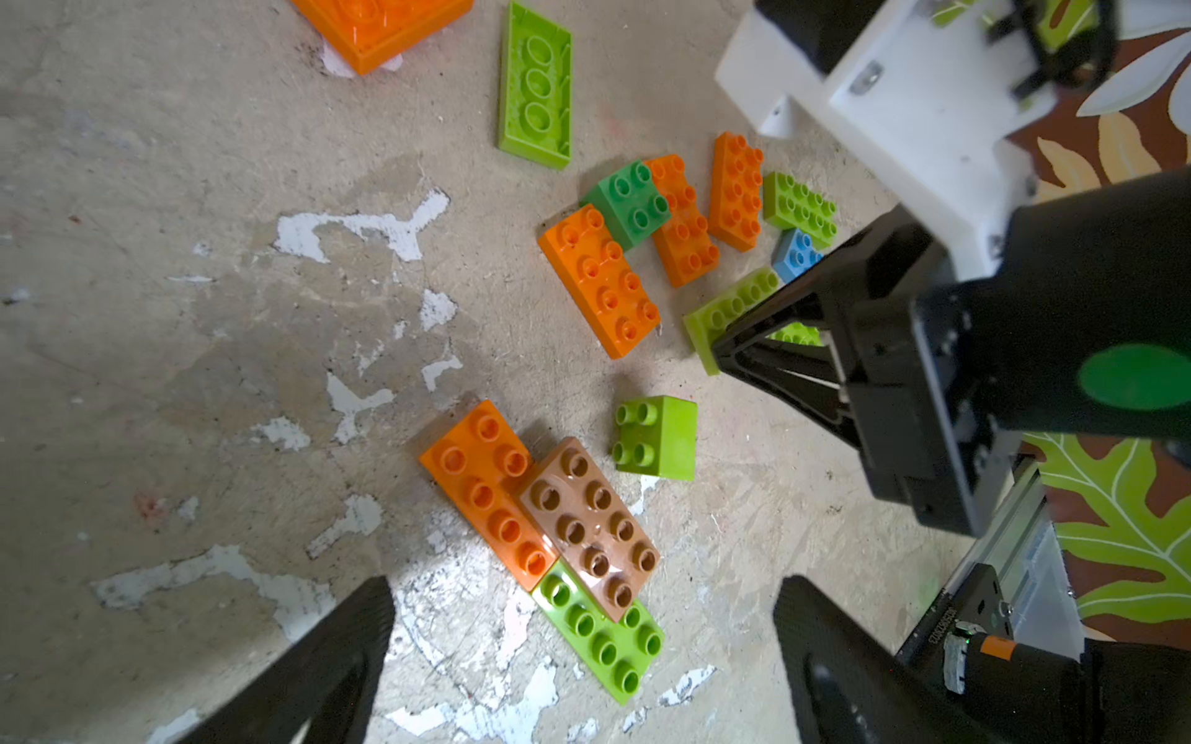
Question: In the image, to move the brown brick at (590, 529) to the lime base brick at (608, 644), is the direction down or up?
[A] up
[B] down
Answer: [B]

Question: Which horizontal direction in the frame leads the small lime cube at (658, 439) to the orange base brick at (479, 479)?
[A] right
[B] left
Answer: [B]

Question: Would the small lime cube at (658, 439) be too wide to fit between fingers spread 6 centimetres apart?
[A] No
[B] Yes
Answer: [A]

Question: Along the camera's axes, how far is it from the small lime cube at (658, 439) to the brown brick at (590, 529) in each of left/right, up/down and forward/back?
[A] 3 centimetres right, 3 centimetres up, 1 centimetre back
[B] 3 centimetres left, 3 centimetres down, 1 centimetre back
[C] 3 centimetres right, 3 centimetres down, 1 centimetre back
[D] 3 centimetres left, 3 centimetres up, 1 centimetre back
Answer: [B]

